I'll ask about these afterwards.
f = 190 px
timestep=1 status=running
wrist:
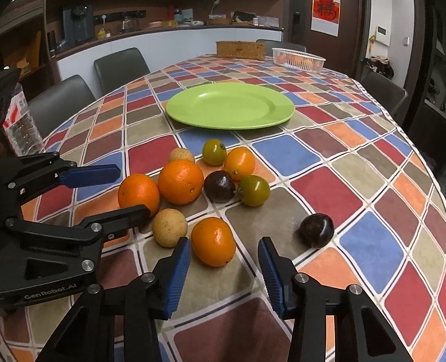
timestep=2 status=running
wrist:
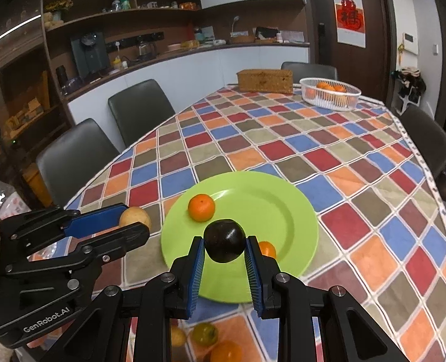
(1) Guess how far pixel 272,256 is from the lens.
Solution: Approx. 202 millimeters.
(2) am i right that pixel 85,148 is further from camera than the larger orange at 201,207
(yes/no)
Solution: Yes.
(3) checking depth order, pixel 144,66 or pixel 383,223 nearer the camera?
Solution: Pixel 383,223.
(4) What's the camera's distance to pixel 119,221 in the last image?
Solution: Approx. 140 millimeters.
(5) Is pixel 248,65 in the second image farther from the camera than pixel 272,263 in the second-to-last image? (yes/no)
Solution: Yes.
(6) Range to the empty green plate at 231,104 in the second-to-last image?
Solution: Approx. 325 millimeters.
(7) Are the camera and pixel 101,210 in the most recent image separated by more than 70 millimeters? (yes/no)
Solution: Yes.
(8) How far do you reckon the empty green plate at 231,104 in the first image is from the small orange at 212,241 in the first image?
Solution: Approx. 274 millimeters.
